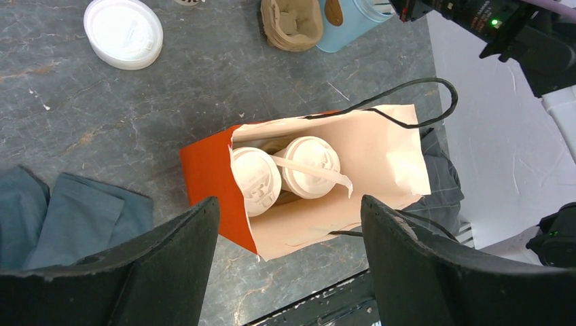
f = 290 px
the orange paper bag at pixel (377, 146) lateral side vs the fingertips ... right
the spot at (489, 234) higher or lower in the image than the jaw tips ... lower
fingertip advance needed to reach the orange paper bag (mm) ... 176
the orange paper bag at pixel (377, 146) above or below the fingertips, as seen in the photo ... above
